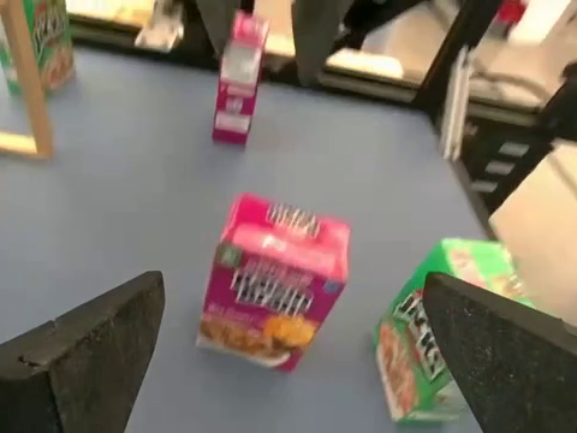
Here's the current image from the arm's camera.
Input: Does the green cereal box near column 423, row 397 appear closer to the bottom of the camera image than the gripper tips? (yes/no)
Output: yes
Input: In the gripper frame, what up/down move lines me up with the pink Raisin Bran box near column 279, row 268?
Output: 4.0 centimetres down
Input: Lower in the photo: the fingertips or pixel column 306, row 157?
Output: the fingertips
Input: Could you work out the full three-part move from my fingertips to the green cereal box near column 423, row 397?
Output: 9.2 centimetres right, then 13.2 centimetres down, then 9.5 centimetres forward
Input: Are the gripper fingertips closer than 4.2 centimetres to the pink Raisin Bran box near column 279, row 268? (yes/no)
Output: no
